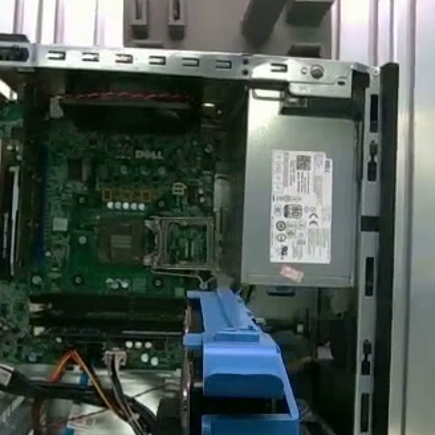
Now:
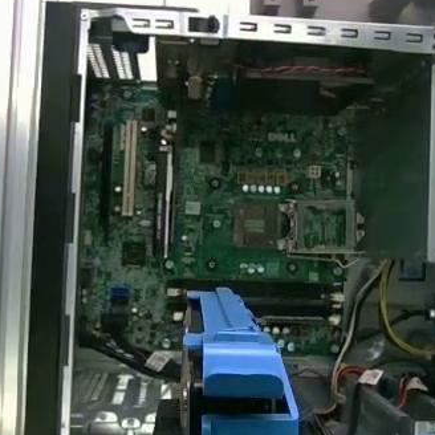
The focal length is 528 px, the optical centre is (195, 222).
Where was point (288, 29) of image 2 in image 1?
[96, 57]
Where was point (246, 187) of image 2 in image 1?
[110, 204]
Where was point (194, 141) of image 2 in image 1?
[62, 158]
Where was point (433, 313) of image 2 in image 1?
[300, 328]
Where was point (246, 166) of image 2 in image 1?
[112, 183]
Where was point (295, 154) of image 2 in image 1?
[159, 171]
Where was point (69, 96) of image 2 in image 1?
out of view
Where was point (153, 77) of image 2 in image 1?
[14, 98]
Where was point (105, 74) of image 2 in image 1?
out of view
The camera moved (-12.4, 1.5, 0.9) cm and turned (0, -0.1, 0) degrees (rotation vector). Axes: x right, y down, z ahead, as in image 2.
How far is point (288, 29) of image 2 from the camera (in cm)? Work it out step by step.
In image 1: (96, 57)
Lens distortion: small
With the camera's turn undone = (96, 57) rotated by (0, 0.1, 0) degrees = (97, 57)
Shift in x = 97 − 288 = -191 px
Pixels from centre = 97 − 195 = -98 px
Depth = (focal length × move right − pixels from centre × move ahead) ÷ shift = (528 × (-12.4) − (-98) × 0.9) ÷ (-191) = (-6547.2 − (-88.2)) ÷ (-191) = -6459 ÷ (-191) = 33.8 cm
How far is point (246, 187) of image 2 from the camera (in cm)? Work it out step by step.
In image 1: (110, 204)
Lens distortion: small
With the camera's turn undone = (110, 204) rotated by (0, 0.1, 0) degrees = (111, 204)
Shift in x = 111 − 246 = -135 px
Pixels from centre = 111 − 195 = -84 px
Depth = (focal length × move right − pixels from centre × move ahead) ÷ shift = (528 × (-12.4) − (-84) × 0.9) ÷ (-135) = (-6547.2 − (-75.6)) ÷ (-135) = -6471.6 ÷ (-135) = 47.9 cm
